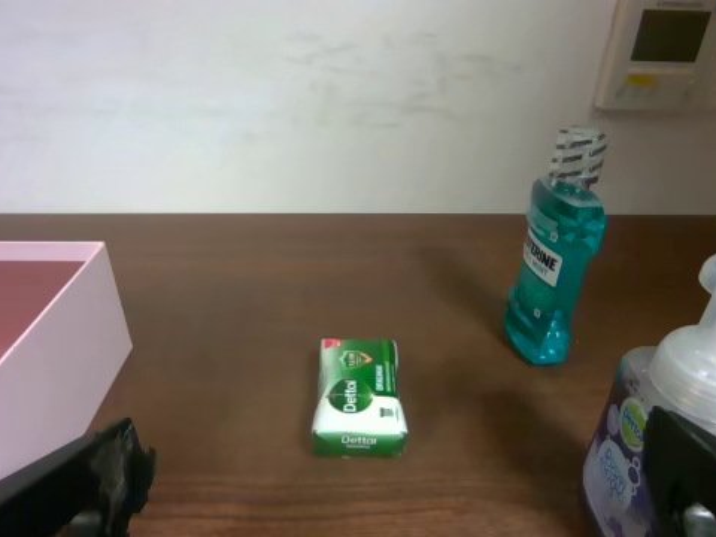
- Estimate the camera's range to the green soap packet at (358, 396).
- 30.1 centimetres, roughly.
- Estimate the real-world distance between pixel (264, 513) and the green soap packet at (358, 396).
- Roughly 8.3 centimetres in a straight line.
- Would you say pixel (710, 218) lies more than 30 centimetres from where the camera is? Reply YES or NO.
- YES.
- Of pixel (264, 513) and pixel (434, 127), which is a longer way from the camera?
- pixel (434, 127)
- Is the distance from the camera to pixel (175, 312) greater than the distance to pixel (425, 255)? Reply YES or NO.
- NO.
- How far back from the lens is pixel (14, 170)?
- Approximately 58.2 centimetres.
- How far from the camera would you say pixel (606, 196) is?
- Estimated at 64.6 centimetres.
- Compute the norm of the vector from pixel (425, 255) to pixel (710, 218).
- approx 44.6 centimetres
